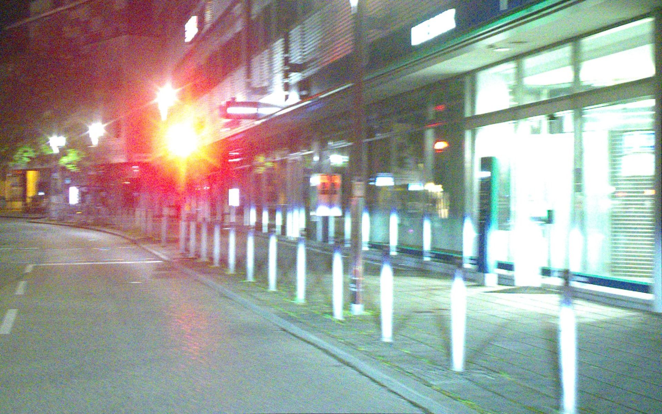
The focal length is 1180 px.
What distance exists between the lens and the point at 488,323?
13.1 m

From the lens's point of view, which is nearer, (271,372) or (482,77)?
(271,372)

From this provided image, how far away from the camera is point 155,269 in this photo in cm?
2412

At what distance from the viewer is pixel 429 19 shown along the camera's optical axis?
17841 millimetres

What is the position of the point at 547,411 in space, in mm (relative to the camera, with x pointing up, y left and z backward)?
(-1363, -1440, -7777)

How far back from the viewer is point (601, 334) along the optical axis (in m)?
12.0

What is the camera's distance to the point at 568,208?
16.8 m

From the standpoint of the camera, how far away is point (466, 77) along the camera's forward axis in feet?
67.0

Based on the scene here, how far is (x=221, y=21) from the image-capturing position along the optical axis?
41.2 m

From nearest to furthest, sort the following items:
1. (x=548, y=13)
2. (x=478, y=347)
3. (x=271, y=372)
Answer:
(x=271, y=372) → (x=478, y=347) → (x=548, y=13)

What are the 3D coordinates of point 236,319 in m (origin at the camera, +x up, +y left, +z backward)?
(-1.42, 1.13, -14.44)

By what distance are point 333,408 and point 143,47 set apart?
6563 cm

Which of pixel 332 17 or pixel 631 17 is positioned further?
pixel 332 17

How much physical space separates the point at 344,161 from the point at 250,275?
382 inches

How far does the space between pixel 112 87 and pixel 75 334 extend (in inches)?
2364

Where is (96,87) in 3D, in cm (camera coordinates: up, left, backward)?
(685, 1388, -7065)

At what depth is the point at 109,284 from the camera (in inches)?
796

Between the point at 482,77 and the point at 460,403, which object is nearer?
the point at 460,403

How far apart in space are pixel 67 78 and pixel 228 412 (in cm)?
6364

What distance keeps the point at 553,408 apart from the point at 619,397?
2.21 ft

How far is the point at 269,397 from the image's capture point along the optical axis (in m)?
8.89

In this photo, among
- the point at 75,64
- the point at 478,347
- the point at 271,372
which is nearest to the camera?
the point at 271,372

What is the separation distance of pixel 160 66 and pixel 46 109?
7459mm
